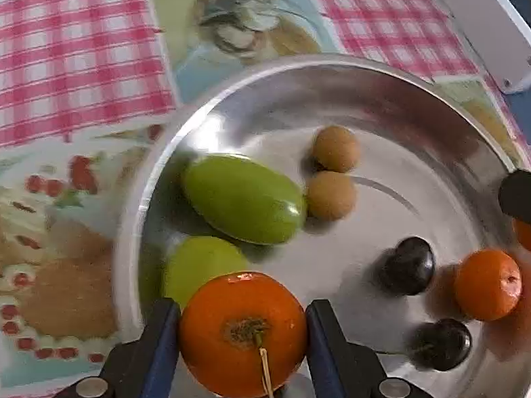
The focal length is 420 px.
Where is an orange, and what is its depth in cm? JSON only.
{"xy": [236, 314], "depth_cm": 10.4}
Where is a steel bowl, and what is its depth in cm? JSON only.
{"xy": [427, 177], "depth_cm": 22.9}
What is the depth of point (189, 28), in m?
0.242
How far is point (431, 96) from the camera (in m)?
0.217
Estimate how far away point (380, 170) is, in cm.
22.7
